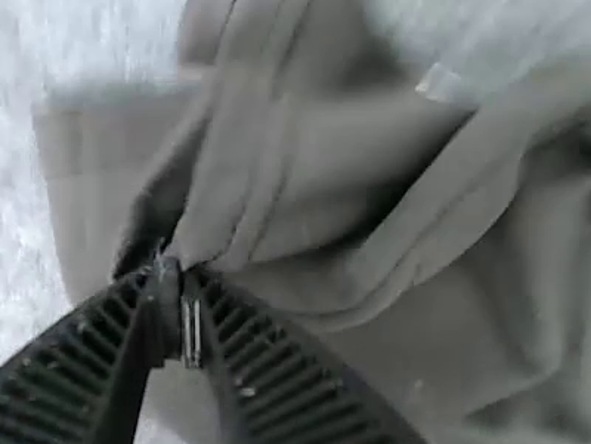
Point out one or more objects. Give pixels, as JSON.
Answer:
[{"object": "olive shirt", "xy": [373, 224]}]

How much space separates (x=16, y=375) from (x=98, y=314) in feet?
0.066

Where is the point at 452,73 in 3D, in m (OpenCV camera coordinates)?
(0.050, -0.048, 0.223)

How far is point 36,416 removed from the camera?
8.7 cm

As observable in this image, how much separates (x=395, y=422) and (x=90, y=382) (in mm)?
42

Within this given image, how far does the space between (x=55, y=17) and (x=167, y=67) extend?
0.037 meters

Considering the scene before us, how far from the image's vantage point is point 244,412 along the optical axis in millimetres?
93

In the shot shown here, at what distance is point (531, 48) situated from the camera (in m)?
0.225

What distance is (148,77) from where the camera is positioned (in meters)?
0.204

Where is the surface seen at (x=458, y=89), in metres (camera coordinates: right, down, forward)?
(0.052, -0.043, 0.224)

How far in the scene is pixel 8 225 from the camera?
213 mm

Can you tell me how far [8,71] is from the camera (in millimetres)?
194

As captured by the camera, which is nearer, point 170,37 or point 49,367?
point 49,367

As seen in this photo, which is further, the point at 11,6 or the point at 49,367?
the point at 11,6

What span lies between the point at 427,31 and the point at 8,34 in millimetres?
130

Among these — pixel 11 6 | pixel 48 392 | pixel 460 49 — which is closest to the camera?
pixel 48 392

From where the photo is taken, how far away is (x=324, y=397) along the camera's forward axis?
9.5 centimetres

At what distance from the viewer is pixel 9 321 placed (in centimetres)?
22.6
